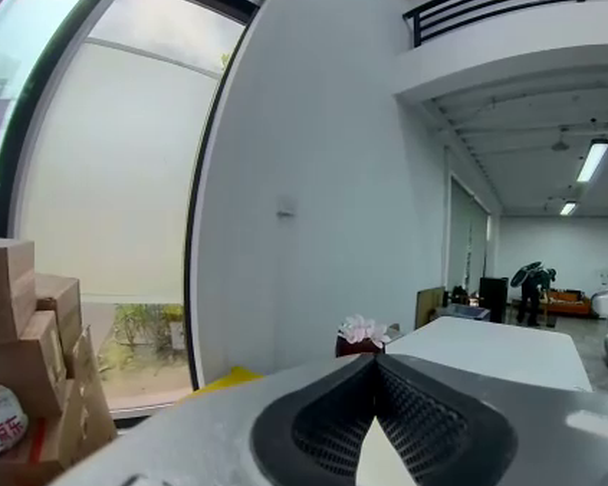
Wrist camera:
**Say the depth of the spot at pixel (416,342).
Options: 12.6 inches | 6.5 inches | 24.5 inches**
24.5 inches

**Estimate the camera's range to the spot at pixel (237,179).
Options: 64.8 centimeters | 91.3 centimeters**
91.3 centimeters

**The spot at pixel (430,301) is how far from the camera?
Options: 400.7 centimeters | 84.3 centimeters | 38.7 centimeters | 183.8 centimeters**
183.8 centimeters

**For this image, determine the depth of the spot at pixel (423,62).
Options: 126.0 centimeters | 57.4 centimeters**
126.0 centimeters

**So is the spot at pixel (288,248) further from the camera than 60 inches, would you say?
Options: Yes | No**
No

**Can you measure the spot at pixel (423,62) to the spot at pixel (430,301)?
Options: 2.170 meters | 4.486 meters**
2.170 meters

